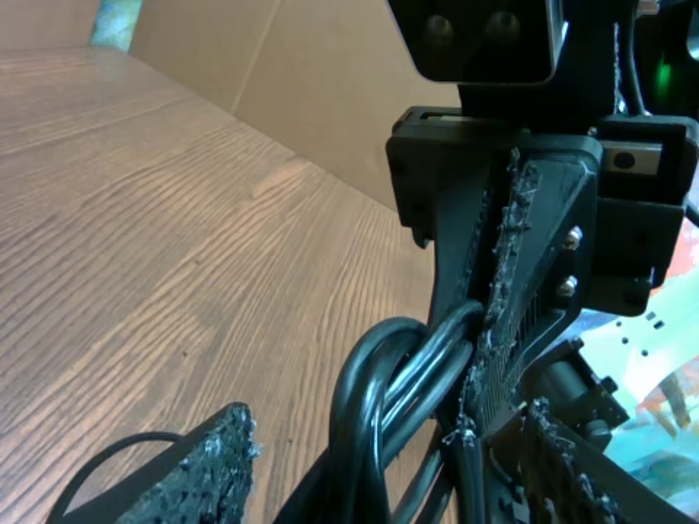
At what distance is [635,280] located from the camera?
0.15 m

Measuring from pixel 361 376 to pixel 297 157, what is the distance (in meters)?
0.86

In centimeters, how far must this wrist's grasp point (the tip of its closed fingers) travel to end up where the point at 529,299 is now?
5.7

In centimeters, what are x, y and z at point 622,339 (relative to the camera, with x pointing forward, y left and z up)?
(38.8, -23.7, -6.8)

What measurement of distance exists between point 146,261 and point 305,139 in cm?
49.2

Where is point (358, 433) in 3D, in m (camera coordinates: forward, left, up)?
(0.083, -0.002, -0.030)

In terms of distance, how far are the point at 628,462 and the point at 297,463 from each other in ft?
3.76

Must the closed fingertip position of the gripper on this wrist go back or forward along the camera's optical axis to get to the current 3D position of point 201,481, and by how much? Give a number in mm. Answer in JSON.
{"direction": "back", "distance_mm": 24}

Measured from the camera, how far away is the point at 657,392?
41.81 inches

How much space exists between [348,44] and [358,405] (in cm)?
84.2

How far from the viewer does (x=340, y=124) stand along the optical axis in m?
0.89

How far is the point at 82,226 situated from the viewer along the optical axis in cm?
49.1

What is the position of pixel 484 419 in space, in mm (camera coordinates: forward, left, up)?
(115, -34, -39)

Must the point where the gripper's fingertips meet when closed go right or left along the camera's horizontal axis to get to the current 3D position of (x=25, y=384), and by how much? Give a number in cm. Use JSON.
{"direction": "left", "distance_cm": 22.9}

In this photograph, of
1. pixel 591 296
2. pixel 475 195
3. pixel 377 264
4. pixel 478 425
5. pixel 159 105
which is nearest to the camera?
pixel 478 425

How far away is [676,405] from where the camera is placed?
3.486 ft

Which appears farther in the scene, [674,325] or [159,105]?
[159,105]

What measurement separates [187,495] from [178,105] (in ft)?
2.82

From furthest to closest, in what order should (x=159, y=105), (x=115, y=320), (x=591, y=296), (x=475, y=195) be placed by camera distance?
(x=159, y=105)
(x=115, y=320)
(x=591, y=296)
(x=475, y=195)

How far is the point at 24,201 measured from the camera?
1.575 ft

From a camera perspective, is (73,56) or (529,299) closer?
(529,299)

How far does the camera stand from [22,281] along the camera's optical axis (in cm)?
40.8

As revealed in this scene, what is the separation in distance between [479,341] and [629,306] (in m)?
0.08

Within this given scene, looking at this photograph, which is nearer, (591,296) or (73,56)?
(591,296)

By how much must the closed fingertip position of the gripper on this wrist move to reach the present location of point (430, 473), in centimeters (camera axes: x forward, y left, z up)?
(1.1, -1.0, -1.4)

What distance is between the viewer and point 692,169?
132 mm

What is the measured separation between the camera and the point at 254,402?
42.3cm
